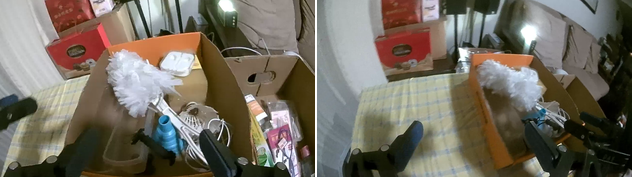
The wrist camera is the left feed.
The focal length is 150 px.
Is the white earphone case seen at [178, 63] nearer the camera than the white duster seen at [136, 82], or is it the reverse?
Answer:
The white duster sits closer.
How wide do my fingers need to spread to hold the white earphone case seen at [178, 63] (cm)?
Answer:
About 6.3 centimeters.
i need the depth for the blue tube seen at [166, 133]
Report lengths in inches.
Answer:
I'd say 8.3 inches.
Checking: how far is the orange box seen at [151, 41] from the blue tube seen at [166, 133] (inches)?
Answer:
It comes to 8.6 inches.
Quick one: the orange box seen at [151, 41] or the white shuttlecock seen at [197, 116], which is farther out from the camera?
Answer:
The orange box is farther.
